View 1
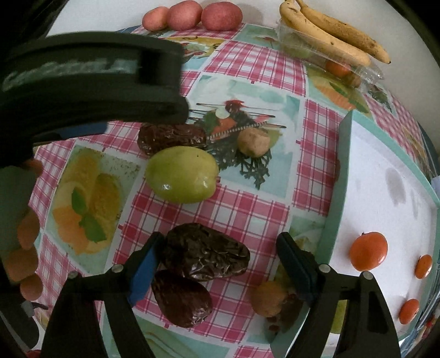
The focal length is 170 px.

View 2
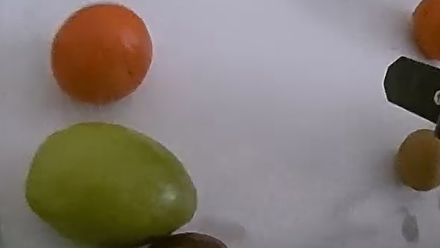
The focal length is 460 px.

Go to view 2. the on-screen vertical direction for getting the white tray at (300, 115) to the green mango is down
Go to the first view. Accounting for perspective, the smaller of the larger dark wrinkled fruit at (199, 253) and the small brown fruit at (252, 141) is the small brown fruit.
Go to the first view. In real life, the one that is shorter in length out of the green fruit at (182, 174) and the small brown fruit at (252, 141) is the small brown fruit.
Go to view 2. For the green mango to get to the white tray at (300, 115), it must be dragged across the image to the right.
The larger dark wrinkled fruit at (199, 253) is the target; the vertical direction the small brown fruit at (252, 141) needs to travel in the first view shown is down.
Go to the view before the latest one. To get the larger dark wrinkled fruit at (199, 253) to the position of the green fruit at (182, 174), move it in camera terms 1.0 cm to the left, 4.4 cm up and 0.7 cm forward.
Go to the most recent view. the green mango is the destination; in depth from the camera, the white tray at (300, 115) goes closer
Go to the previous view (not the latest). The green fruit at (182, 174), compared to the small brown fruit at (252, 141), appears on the left side in the image.
